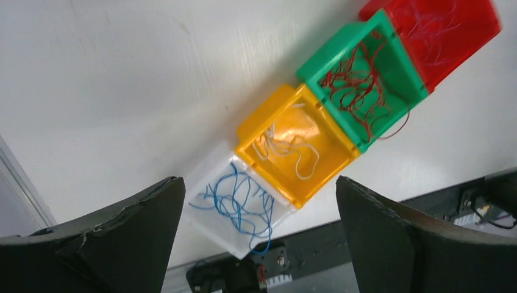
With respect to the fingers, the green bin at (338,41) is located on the right.
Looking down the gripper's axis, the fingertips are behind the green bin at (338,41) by 241 mm.
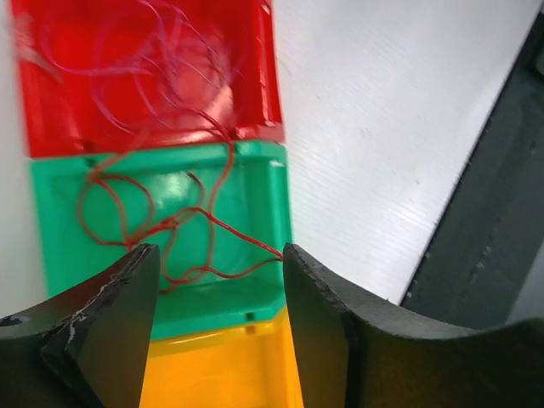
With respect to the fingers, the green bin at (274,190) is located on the right.
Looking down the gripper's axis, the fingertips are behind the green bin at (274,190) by 108 mm.
